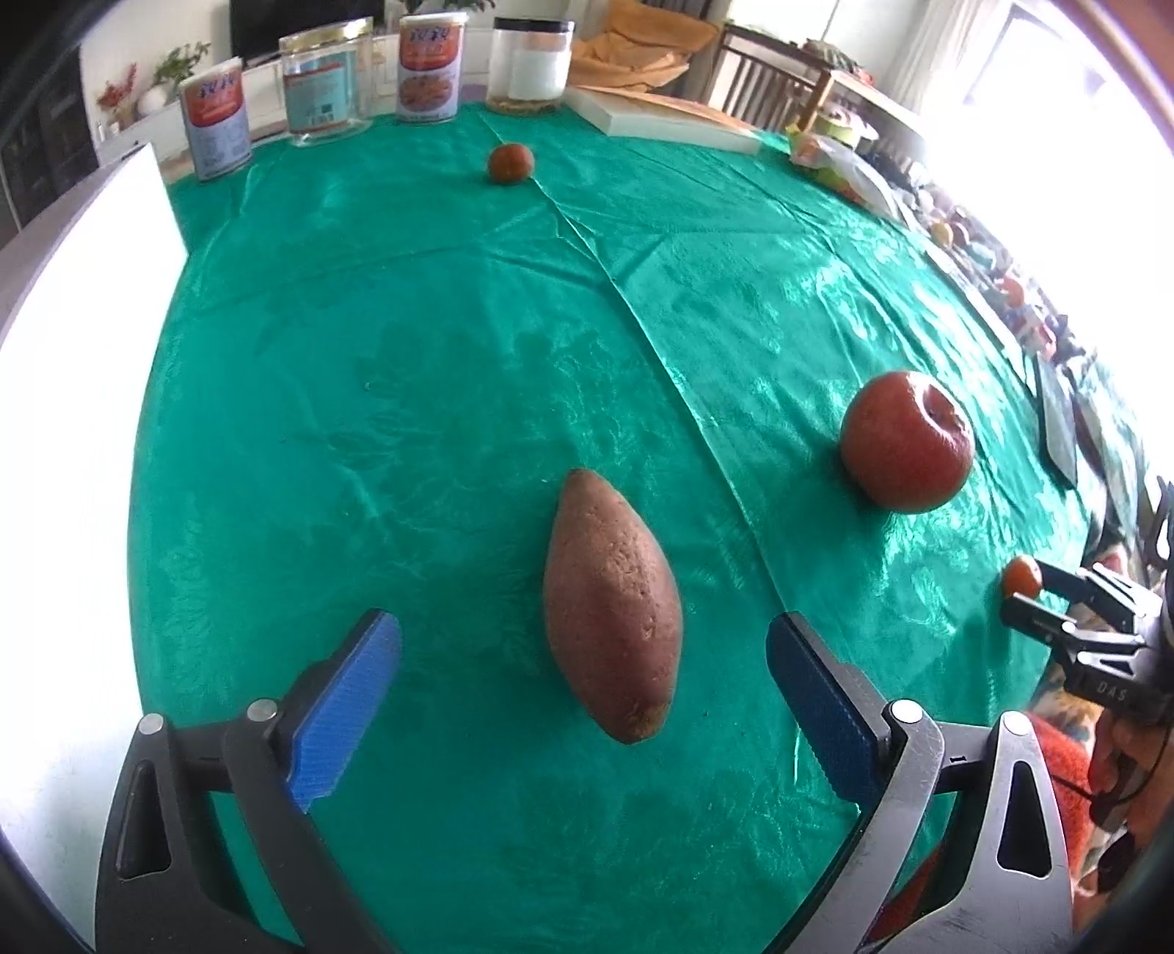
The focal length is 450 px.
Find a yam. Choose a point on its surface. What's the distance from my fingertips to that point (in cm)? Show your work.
Where the fingertips would meet: at (581, 603), depth ≈ 13.1 cm
Yam: at (613, 605), depth ≈ 10.9 cm
Forward = object depth - fingertip depth = 10.9 - 13.1 = -2.2 cm
Right of the fingertips ≈ 0.8 cm
Down from the fingertips ≈ -0.5 cm
Straight-line distance = sqrt(forward^2 + right^2 + down^2) = sqrt((-2.2)^2 + 0.8^2 + (-0.5)^2) = 2.4 cm
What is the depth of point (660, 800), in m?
0.119
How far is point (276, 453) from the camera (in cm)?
14.8
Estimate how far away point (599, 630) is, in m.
0.106
